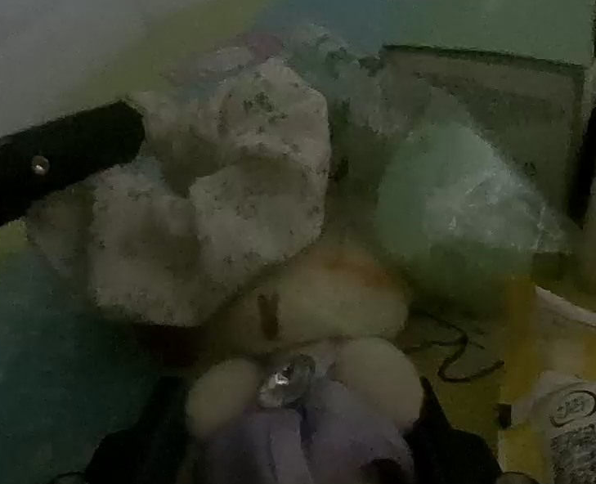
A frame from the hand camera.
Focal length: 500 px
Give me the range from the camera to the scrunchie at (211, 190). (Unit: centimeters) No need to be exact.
13 cm

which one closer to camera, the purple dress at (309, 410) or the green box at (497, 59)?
the purple dress

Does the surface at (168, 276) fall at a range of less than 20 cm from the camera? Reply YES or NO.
YES

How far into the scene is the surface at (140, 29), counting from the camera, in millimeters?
431 mm

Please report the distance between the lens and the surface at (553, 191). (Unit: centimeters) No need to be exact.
15 cm

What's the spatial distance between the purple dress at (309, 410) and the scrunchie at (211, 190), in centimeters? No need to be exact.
6 cm

